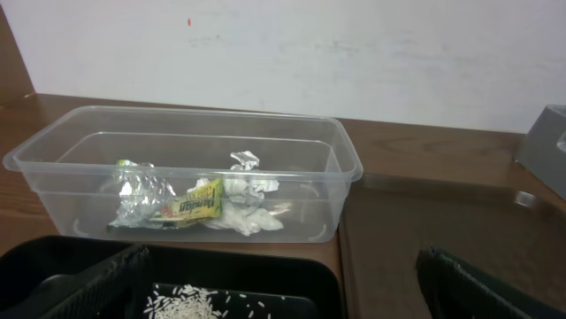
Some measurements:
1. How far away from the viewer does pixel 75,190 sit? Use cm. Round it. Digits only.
26
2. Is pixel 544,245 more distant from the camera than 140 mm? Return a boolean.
true
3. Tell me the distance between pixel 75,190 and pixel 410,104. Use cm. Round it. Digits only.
59
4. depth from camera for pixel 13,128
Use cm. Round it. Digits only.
49
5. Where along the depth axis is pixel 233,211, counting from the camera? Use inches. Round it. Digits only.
11
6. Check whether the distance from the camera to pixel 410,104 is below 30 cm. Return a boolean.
false
